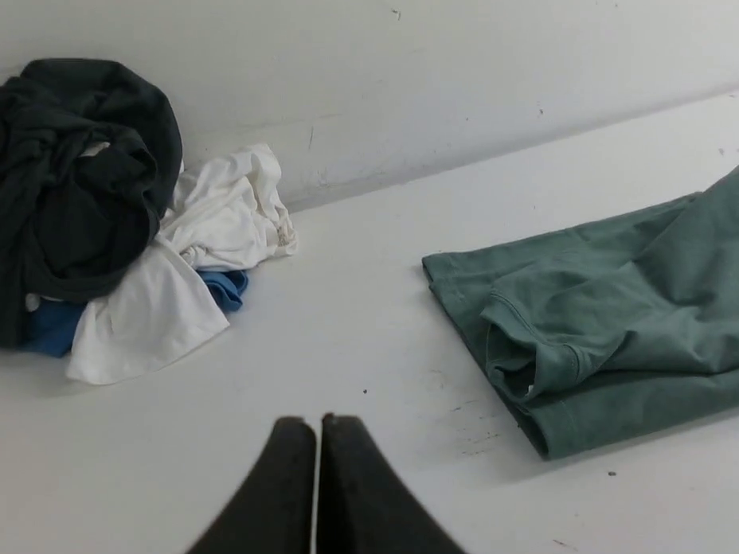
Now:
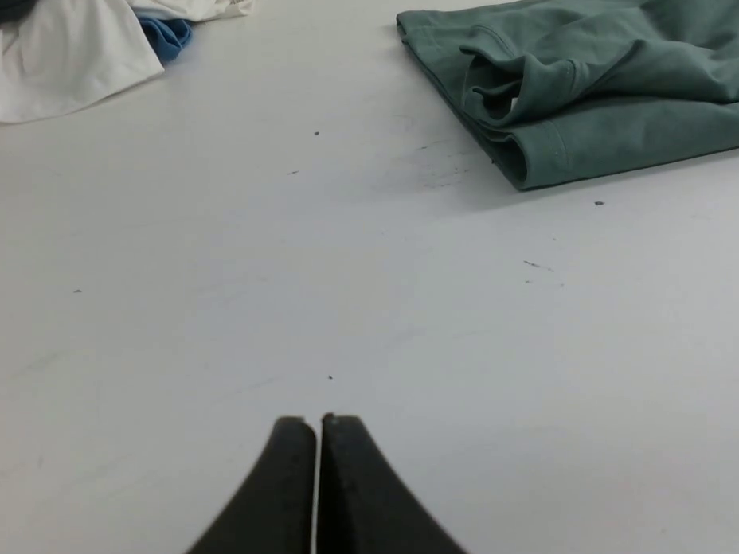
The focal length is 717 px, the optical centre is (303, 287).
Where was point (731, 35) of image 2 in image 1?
[712, 295]
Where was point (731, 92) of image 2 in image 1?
[714, 367]
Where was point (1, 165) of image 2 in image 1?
[101, 432]
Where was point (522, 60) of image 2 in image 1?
[534, 348]
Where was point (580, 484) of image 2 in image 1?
out of view
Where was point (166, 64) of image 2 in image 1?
[230, 316]
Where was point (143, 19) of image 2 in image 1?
[209, 281]
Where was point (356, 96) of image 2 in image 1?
[395, 349]
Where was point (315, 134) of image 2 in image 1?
[364, 392]
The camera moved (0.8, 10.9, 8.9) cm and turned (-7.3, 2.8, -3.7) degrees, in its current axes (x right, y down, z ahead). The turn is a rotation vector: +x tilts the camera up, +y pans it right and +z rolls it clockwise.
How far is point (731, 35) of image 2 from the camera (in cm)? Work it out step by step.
Match in image 1: (712, 295)
Lens distortion: small
Corrected for the turn = (712, 295) rotated by (7.3, -2.8, 3.7) degrees = (670, 229)
Disparity in y = 229 − 35 = 194 px
Pixels from centre = 229 − 287 = -58 px
Depth = (focal length × move down − pixels from centre × move ahead) ÷ disparity = (717 × 10.9 − (-58) × 8.9) ÷ 194 = (7815.3 − (-516.2)) ÷ 194 = 8331.5 ÷ 194 = 42.9 cm
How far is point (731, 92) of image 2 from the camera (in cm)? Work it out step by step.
Match in image 1: (714, 367)
Lens distortion: small
Corrected for the turn = (714, 367) rotated by (7.3, -2.8, 3.7) degrees = (663, 299)
Disparity in y = 299 − 92 = 207 px
Pixels from centre = 299 − 287 = 12 px
Depth = (focal length × move down − pixels from centre × move ahead) ÷ disparity = (717 × 10.9 − 12 × 8.9) ÷ 207 = (7815.3 − 106.8) ÷ 207 = 7708.5 ÷ 207 = 37.2 cm
